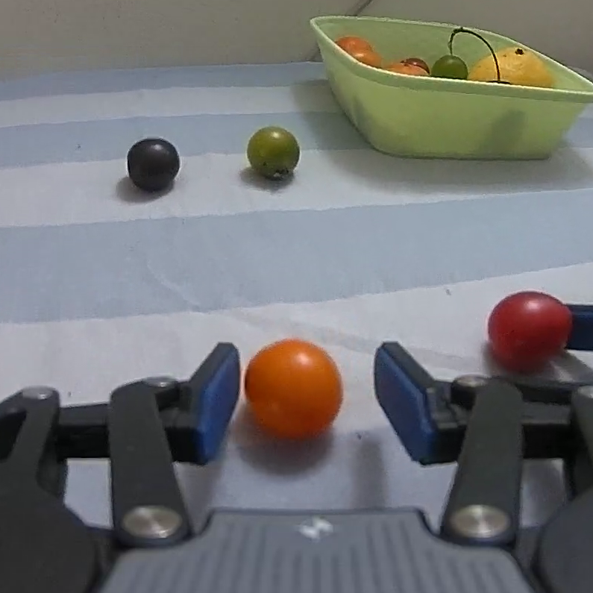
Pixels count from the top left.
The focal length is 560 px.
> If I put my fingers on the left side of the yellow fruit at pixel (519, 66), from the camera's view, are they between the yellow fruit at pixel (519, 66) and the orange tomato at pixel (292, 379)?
yes
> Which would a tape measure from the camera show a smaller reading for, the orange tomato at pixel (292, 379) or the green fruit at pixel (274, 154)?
the orange tomato
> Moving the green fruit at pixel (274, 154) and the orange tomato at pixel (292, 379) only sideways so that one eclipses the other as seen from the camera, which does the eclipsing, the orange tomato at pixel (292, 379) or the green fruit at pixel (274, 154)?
the orange tomato
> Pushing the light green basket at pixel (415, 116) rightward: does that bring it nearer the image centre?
no
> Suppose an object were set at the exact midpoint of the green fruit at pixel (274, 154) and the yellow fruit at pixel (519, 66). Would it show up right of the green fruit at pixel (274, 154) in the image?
yes
